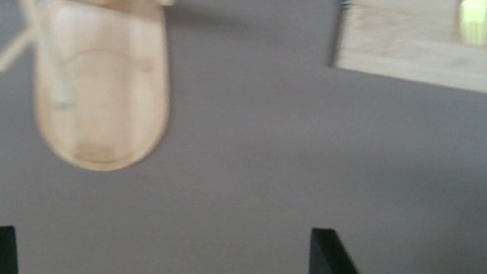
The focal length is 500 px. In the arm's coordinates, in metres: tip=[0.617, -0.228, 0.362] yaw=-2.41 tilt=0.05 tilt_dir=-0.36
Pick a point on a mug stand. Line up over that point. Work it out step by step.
Mug stand: at (103, 76)
Where the gripper would land: (192, 111)
Gap right in the image ≈ -0.093 m
Gap up in the image ≈ 0.039 m
Image right, in the arm's axes = (cos(yaw), sin(yaw)) = (cos(-2.41), sin(-2.41)) = (-0.744, -0.668)
Image up, in the arm's axes = (-sin(yaw), cos(yaw)) = (0.668, -0.744)
Move = gap right * image right + gap up * image up = -0.093 * (-0.744, -0.668) + 0.039 * (0.668, -0.744) = (0.095, 0.033) m
Goal = tip + move = (0.617, -0.228) + (0.095, 0.033) = (0.712, -0.195) m
Distance to move = sqrt(0.095^2 + 0.033^2) = 0.101 m
Already lined up (within 0.02 m)? 0.101 >= 0.02, so no
